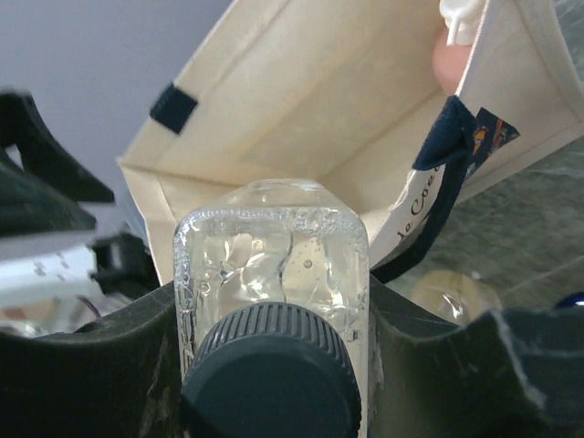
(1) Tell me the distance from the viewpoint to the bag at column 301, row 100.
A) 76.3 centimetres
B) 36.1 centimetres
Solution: B
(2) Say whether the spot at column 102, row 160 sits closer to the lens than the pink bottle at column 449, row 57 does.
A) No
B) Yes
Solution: A
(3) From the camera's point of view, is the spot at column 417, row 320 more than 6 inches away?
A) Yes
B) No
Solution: B
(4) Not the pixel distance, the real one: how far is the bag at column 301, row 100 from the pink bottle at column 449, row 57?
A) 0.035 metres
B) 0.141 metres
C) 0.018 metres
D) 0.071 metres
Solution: B
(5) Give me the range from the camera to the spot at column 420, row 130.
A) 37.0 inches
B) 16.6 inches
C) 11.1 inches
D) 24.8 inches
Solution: B
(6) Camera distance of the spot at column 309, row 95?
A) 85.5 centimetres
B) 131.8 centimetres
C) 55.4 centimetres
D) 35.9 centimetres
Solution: D
